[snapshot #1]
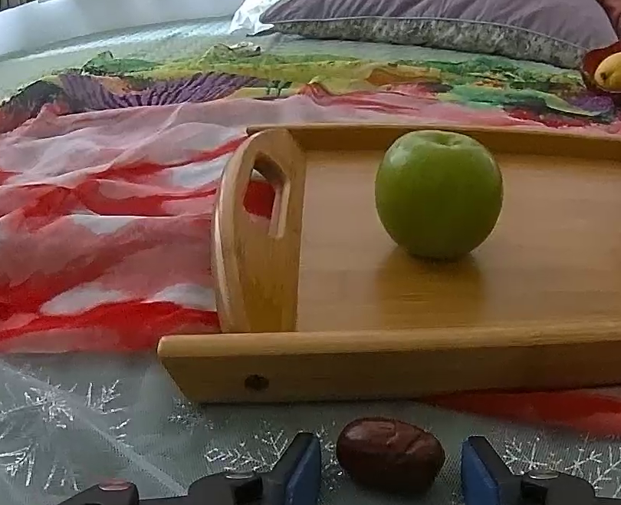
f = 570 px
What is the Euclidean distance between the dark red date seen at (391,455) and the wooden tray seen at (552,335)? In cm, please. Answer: Just about 6.9 cm.
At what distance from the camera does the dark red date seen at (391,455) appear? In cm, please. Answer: Close to 14.7 cm.
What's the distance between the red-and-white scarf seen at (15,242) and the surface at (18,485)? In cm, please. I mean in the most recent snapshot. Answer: It comes to 15.3 cm.
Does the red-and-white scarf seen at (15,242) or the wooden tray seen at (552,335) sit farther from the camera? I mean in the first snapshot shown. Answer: The red-and-white scarf is deeper.
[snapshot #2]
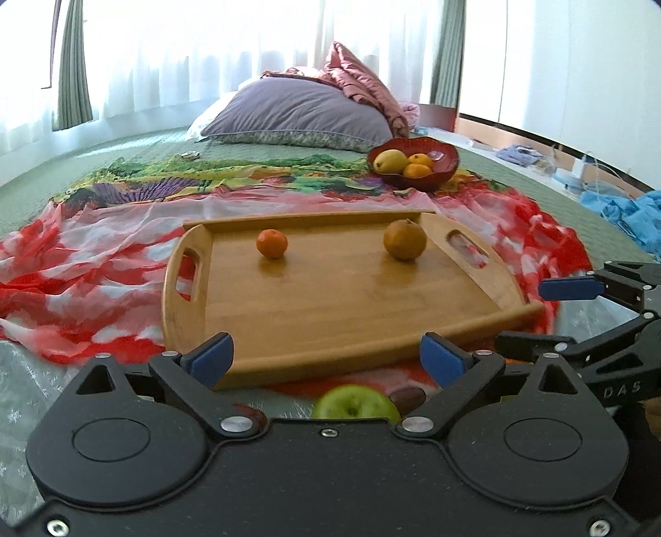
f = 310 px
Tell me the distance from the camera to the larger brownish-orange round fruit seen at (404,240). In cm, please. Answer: I'd say 34.2 cm.
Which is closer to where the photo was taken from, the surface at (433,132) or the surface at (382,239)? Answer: The surface at (382,239), it seems.
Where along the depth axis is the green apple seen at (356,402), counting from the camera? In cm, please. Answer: Close to 15.8 cm.
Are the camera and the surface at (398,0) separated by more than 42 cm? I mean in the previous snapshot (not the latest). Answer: Yes
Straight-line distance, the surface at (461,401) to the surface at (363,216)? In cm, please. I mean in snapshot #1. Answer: Estimated: 13.5 cm.
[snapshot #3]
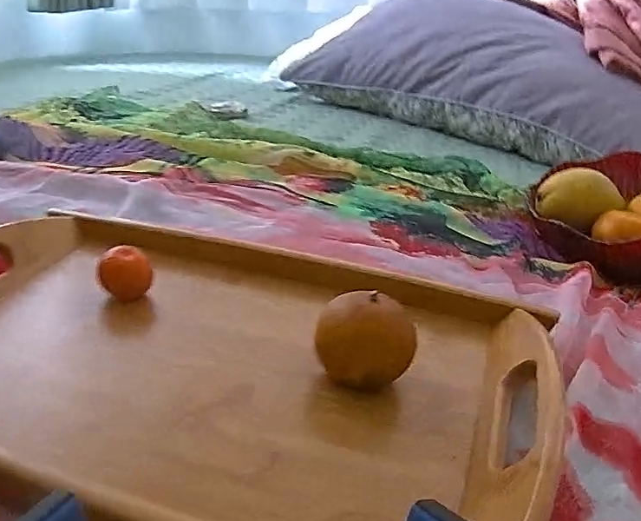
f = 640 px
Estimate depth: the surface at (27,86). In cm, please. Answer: About 124.1 cm.
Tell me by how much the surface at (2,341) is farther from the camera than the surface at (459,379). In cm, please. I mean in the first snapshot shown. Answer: Roughly 3.7 cm farther from the camera.
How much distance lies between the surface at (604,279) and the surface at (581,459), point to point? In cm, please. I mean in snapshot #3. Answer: roughly 26.1 cm
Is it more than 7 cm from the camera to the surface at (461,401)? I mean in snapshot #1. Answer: Yes
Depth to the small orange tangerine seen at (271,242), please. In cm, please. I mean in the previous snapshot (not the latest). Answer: It's 33.3 cm away.
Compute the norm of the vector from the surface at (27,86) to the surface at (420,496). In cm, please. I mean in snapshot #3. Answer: Around 127.5 cm, point to point.
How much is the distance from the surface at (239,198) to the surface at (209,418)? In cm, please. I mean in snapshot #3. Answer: My estimate is 31.4 cm.
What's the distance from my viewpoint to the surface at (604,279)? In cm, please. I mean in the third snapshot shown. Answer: I'd estimate 50.7 cm.
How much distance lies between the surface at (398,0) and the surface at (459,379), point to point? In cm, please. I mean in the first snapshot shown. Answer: I'd say 91.8 cm.
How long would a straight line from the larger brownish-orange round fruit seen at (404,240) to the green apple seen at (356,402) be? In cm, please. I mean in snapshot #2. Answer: Estimated: 22.1 cm.
